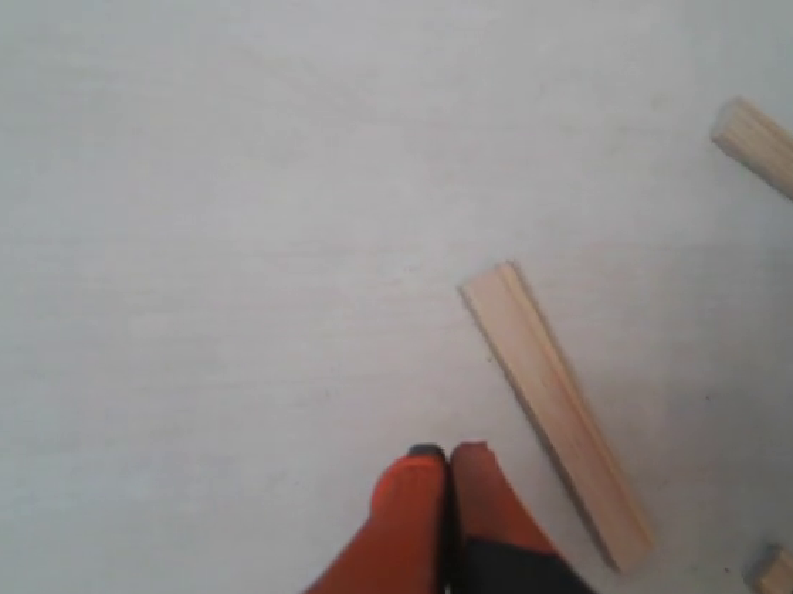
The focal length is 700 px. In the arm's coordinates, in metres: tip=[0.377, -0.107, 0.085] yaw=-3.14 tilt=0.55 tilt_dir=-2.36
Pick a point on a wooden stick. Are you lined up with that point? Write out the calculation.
Wooden stick: pixel (497, 297)
Going straight down, the gripper lands at: (322, 421)
Gap right in the image ≈ 0.056 m
Gap up in the image ≈ 0.038 m
Image right, in the arm's axes = (cos(yaw), sin(yaw)) = (cos(-3.14), sin(-3.14)) = (-1.000, -0.002)
Image up, in the arm's axes = (-sin(yaw), cos(yaw)) = (0.002, -1.000)
Move = gap right × image right + gap up × image up = 0.056 × (-1.000, -0.002) + 0.038 × (0.002, -1.000) = (-0.056, -0.038) m
Goal = tip + move = (0.377, -0.107) + (-0.056, -0.038) = (0.321, -0.145) m
Distance to move = √((-0.056)² + (-0.038)²) = 0.068 m
Lined up (within 0.02 m)? 0.068 ≥ 0.02, so no
